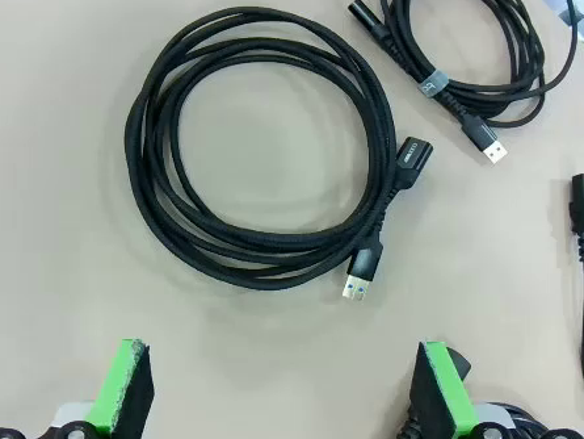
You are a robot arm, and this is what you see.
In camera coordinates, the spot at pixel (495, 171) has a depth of 11.6 inches.
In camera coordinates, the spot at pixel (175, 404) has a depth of 9.3 inches.
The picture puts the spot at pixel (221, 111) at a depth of 10.3 inches.
